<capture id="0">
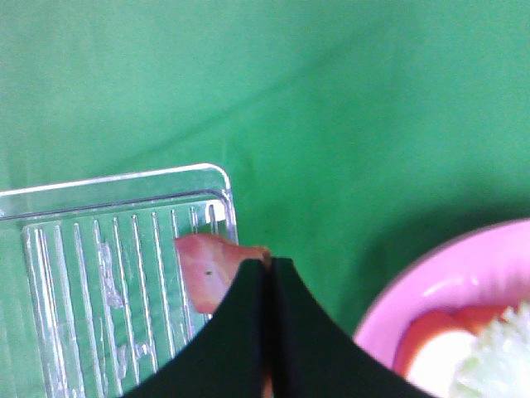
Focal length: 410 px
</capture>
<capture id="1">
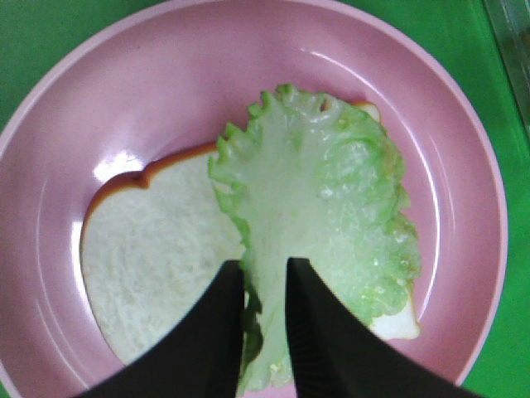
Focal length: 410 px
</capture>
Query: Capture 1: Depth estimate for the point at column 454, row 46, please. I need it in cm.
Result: around 19.6 cm
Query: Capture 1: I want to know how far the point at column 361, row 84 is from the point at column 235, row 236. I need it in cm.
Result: around 8.1 cm
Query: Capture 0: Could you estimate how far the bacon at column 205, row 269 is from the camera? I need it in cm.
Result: around 22.0 cm
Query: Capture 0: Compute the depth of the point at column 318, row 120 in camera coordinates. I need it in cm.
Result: around 22.0 cm
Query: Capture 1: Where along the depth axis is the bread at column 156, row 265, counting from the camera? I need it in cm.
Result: around 15.9 cm
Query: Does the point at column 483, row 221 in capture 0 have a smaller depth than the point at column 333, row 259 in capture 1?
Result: no
